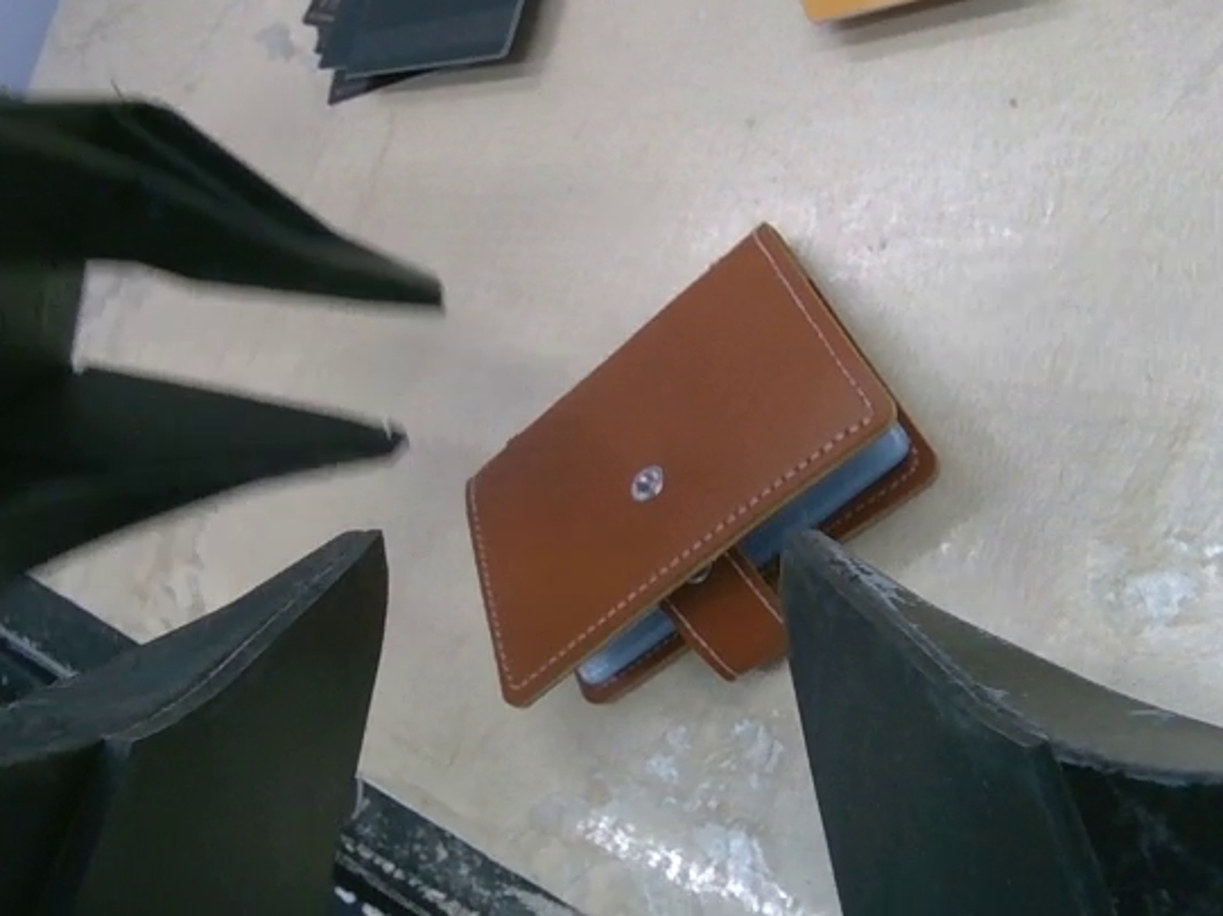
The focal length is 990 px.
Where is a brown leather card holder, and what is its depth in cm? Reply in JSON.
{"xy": [735, 417], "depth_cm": 20.5}
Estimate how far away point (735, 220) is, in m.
0.259
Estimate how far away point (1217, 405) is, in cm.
18.1
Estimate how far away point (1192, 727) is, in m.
0.079
